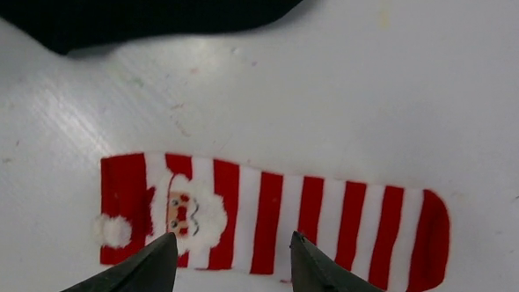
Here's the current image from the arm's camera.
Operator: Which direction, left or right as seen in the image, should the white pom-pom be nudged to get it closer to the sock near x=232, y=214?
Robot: right
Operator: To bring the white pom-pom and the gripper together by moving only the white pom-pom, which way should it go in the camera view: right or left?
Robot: right
